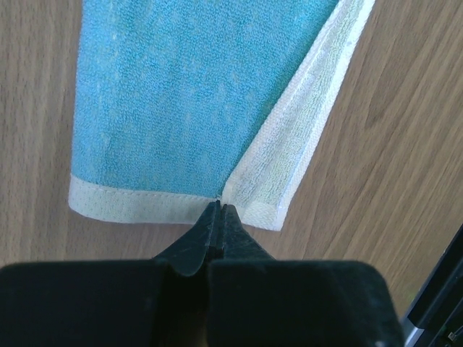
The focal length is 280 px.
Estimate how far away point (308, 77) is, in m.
0.14
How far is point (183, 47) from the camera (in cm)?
12.9
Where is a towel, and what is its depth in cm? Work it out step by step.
Location: (205, 97)
Endpoints: (75, 102), (327, 115)
Apparent size = √((327 - 75)² + (115 - 102)²) = 252 px
Real size ≈ 12.6 cm
Distance = focal length · real size / apparent size = 280 · 12.6 / 252 = 14.0 cm
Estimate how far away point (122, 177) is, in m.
0.14
